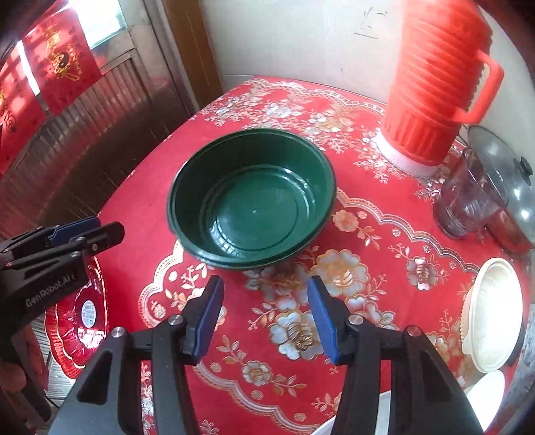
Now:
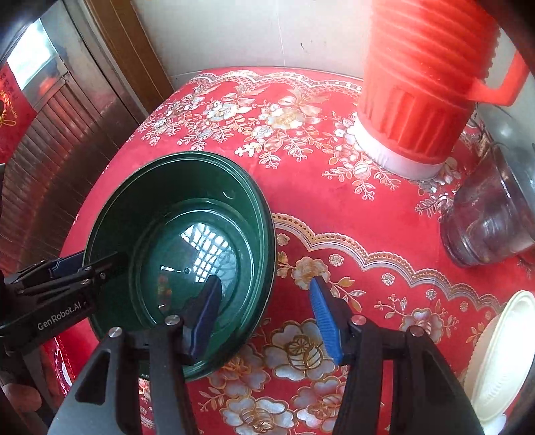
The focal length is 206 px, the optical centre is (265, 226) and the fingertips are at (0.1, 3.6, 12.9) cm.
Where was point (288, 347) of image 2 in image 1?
[330, 268]
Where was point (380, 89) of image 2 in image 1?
[397, 112]
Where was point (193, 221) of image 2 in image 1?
[261, 180]
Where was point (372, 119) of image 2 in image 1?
[389, 132]
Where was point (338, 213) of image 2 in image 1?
[364, 188]
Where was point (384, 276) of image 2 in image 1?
[393, 230]
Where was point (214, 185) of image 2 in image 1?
[285, 155]
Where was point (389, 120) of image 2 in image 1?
[400, 133]
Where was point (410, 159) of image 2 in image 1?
[413, 160]
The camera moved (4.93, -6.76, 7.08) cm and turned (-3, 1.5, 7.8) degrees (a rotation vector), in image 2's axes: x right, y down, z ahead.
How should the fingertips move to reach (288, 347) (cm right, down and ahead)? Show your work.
Match in image 1: (330, 268)
Lens distortion: too large to triangulate
Estimated depth ≈ 13.6 cm
Right of the camera ≈ 1.8 cm
Down from the camera ≈ 9.1 cm
From the fingertips = (right, down, depth) − fingertips = (1.8, 9.1, 13.6) − (0.1, 3.6, 12.9) = (1.7, 5.5, 0.7) cm
If I closed now, would that point be between the fingertips? no
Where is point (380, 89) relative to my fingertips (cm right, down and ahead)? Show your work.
Match in image 1: (397, 112)
Lens distortion: too large to triangulate
Estimated depth ≈ 12.7 cm
Right of the camera ≈ 9.8 cm
Down from the camera ≈ -11.7 cm
From the fingertips = (right, down, depth) − fingertips = (9.8, -11.7, 12.7) − (0.1, 3.6, 12.9) = (9.7, -15.3, -0.2) cm
If I closed now, would that point be between the fingertips? no
